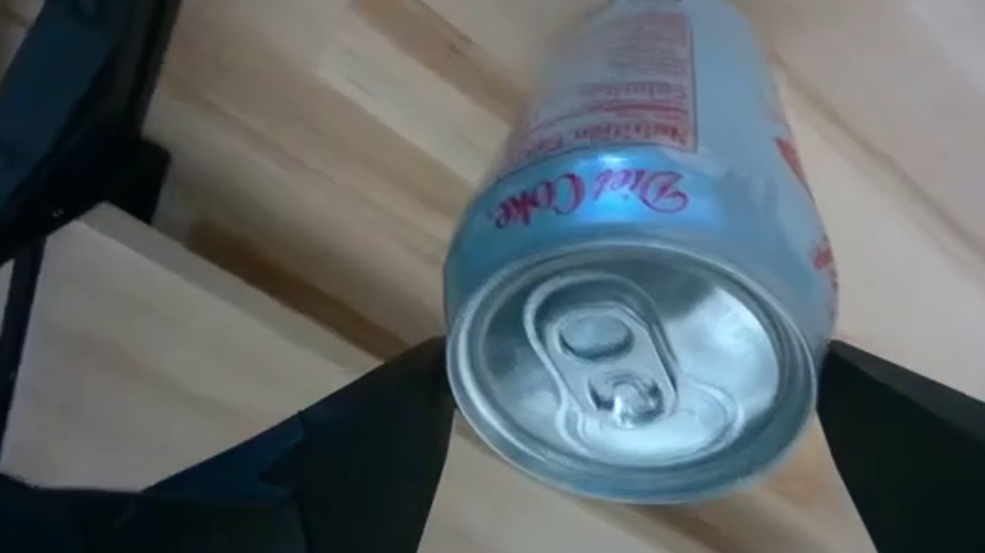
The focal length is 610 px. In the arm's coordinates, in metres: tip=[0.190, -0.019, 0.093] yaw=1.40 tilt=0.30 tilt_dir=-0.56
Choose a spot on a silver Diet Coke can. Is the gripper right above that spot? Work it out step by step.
Silver Diet Coke can: pixel (630, 320)
Spot straight below the gripper: (636, 364)
Error right in the picture ≈ -0.002 m
Error up in the picture ≈ 0.018 m
Picture right, in the arm's axes = (cos(yaw), sin(yaw)) = (cos(1.40), sin(1.40)) = (0.170, 0.985)
Picture up, in the arm's axes = (-sin(yaw), cos(yaw)) = (-0.985, 0.170)
Move = error right × picture right + error up × picture up = -0.002 × (0.170, 0.985) + 0.018 × (-0.985, 0.170) = (-0.018, 0.001) m
Goal = tip + move = (0.190, -0.019) + (-0.018, 0.001) = (0.172, -0.018) m
Length of the move = √((-0.018)² + 0.001²) = 0.018 m
Lined up (within 0.02 m)? 0.018 < 0.02, so yes
